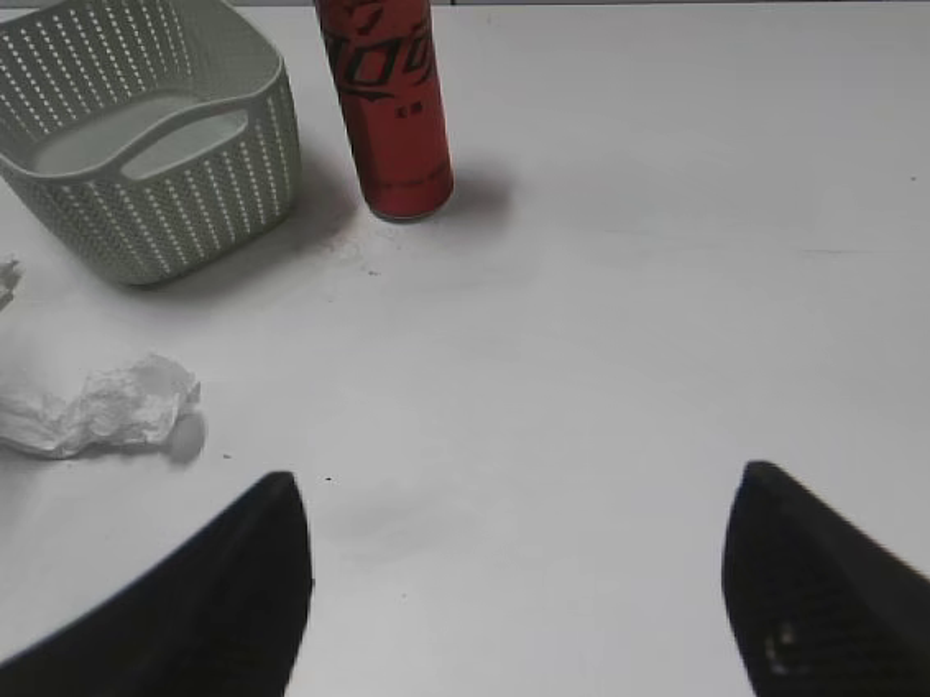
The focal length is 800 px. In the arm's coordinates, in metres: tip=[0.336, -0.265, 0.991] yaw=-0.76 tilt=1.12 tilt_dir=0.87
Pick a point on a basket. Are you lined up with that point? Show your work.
Basket: pixel (151, 140)
Spot straight below the gripper: below the image
Gap right in the image: about -0.182 m
Gap up in the image: about 0.271 m
Image right, in the arm's axes = (cos(yaw), sin(yaw)) = (cos(-0.76), sin(-0.76)) = (0.725, -0.689)
Image up, in the arm's axes = (-sin(yaw), cos(yaw)) = (0.689, 0.725)
Move = gap right * image right + gap up * image up = -0.182 * (0.725, -0.689) + 0.271 * (0.689, 0.725) = (0.055, 0.322) m
Goal = tip + move = (0.336, -0.265) + (0.055, 0.322) = (0.391, 0.057) m
Length of the move = sqrt(0.055^2 + 0.322^2) = 0.327 m
Lined up (within 0.02 m)? 0.327 >= 0.02, so no
